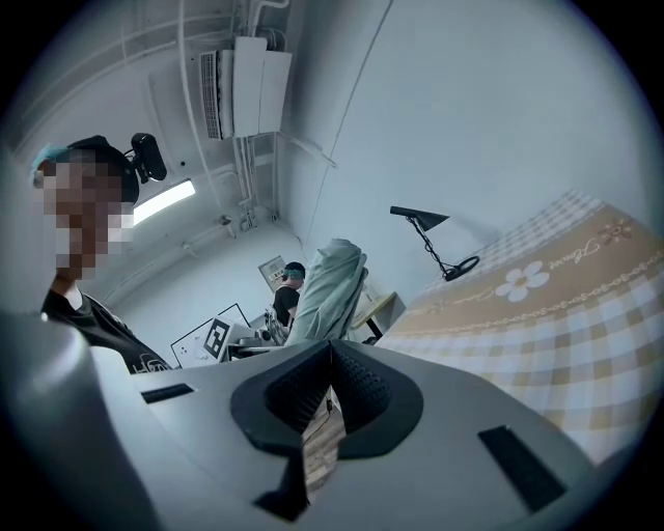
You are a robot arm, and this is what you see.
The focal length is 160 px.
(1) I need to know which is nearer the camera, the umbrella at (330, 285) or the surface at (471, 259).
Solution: The nearer one is the umbrella at (330, 285).
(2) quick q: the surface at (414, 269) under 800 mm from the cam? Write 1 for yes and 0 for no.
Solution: 0
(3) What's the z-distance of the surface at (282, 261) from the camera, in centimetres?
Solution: Around 280.1 cm.
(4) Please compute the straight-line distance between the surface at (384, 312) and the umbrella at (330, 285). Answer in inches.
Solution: I get 72.8 in.
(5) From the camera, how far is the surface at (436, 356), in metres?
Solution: I'd estimate 0.357 m.
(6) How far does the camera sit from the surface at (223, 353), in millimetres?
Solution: About 172 mm.
